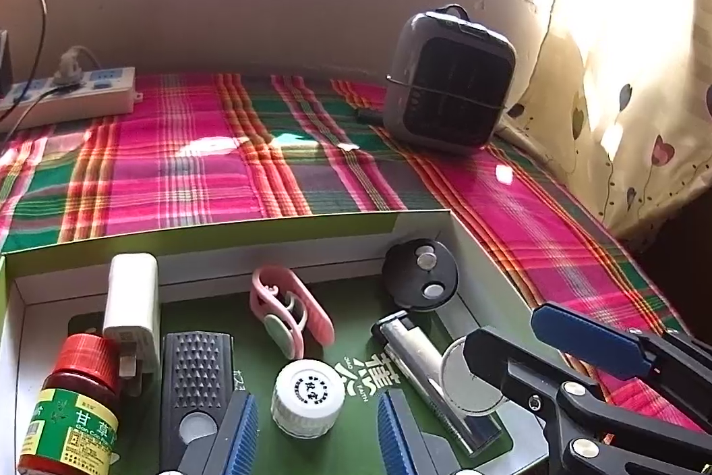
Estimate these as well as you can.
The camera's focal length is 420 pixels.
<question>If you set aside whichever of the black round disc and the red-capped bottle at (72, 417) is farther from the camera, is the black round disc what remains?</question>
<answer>No.</answer>
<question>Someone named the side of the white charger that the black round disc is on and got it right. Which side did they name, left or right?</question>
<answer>Right.</answer>
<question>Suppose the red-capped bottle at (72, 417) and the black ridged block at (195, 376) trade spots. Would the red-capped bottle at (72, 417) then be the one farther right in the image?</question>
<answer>Yes.</answer>
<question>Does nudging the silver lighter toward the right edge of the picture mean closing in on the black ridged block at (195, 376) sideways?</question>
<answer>No.</answer>
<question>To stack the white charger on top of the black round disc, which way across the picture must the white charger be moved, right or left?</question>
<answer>Right.</answer>
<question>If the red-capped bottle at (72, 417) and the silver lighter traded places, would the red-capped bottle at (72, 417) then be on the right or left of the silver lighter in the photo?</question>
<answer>Right.</answer>
